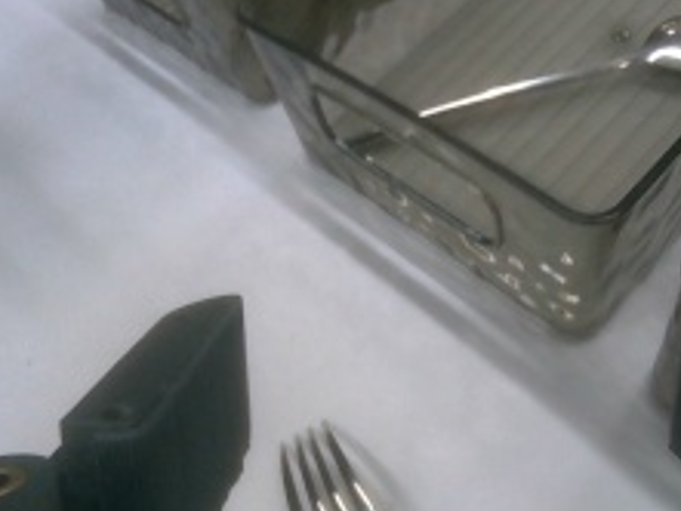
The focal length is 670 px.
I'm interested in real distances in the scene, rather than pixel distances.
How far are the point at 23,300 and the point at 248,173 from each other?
11.0 cm

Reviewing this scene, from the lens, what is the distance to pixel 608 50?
0.286m

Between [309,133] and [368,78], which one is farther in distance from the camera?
[368,78]

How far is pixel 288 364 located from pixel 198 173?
0.108 metres

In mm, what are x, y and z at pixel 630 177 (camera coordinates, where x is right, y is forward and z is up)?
(112, 251, 30)

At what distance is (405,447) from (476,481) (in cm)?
2.6

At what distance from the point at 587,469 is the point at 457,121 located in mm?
153

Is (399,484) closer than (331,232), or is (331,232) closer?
(399,484)

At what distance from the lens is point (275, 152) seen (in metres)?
0.306

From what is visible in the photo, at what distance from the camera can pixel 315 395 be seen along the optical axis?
24.0 cm

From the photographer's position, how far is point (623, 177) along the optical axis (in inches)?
9.92

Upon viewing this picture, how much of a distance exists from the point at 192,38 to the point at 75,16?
0.116m

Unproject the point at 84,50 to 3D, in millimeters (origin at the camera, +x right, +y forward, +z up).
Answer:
(-136, 379, 109)

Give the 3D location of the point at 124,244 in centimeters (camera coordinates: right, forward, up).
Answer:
(-9.3, 30.0, 0.4)

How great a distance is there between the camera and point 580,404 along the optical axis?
21.3 cm

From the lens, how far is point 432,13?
0.314 m

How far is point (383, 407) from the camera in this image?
23.1cm

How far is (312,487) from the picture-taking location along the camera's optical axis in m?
0.212

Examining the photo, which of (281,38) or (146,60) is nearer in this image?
(281,38)

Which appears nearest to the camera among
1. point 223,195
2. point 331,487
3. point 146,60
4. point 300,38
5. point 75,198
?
point 331,487

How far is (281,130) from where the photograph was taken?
31.3 cm

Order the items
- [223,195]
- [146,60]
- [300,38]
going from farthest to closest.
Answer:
[146,60] → [223,195] → [300,38]

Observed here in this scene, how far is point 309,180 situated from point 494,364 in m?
0.116
